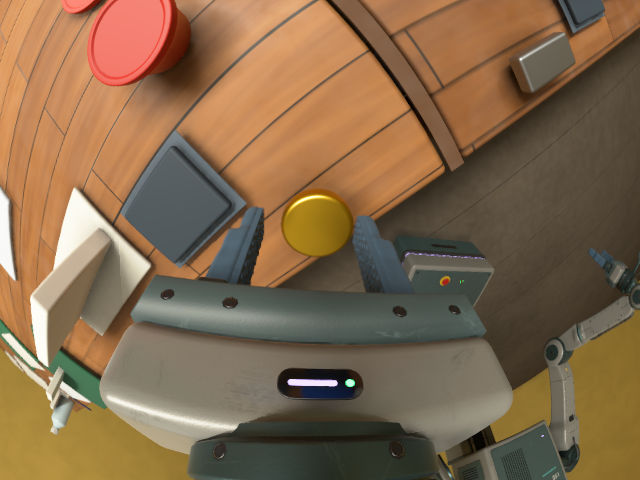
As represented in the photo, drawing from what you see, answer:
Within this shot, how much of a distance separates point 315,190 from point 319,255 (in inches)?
2.09

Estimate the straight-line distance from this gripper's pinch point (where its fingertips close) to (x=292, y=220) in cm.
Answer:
2.8

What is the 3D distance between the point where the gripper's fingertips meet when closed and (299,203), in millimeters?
25

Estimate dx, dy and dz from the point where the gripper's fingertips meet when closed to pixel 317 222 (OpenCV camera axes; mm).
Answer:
(5, -3, 26)

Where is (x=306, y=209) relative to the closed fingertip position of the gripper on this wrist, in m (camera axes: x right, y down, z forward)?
(-0.003, -0.012, 0.020)

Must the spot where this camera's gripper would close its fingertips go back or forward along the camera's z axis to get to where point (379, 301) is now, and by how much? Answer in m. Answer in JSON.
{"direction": "back", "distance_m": 0.087}

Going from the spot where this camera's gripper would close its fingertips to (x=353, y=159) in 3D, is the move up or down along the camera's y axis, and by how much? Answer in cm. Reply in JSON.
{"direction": "up", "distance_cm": 5.8}

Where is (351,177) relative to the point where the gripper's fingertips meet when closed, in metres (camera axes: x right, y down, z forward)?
(0.034, -0.044, 0.053)

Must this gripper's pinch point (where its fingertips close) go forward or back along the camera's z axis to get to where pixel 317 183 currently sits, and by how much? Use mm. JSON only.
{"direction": "forward", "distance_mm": 55}

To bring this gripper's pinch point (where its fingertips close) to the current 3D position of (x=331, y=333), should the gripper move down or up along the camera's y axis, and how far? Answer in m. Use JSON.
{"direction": "down", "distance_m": 0.034}

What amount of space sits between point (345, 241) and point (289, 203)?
0.172 feet

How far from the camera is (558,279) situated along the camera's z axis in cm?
140.8

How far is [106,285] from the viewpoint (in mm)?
266

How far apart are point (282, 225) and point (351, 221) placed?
2.04 inches

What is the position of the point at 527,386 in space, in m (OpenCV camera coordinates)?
(3.229, 2.280, 2.572)

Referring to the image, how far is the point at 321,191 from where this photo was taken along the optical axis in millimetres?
182

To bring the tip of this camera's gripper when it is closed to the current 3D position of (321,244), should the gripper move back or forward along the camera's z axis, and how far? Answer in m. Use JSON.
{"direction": "forward", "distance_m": 0.036}

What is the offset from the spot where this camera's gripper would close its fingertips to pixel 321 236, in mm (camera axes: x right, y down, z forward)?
(8, 7, 32)

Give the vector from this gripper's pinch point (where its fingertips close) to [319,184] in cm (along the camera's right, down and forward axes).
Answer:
(0.6, -3.9, 5.6)

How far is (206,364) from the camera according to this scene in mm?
50
